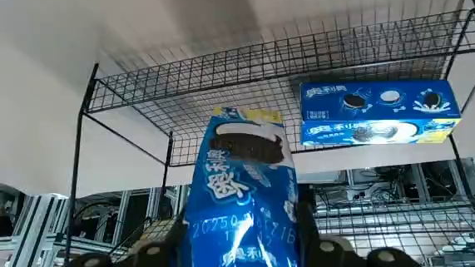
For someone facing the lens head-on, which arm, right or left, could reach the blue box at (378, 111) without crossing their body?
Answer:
left
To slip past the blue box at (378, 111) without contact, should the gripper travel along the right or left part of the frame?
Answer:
left
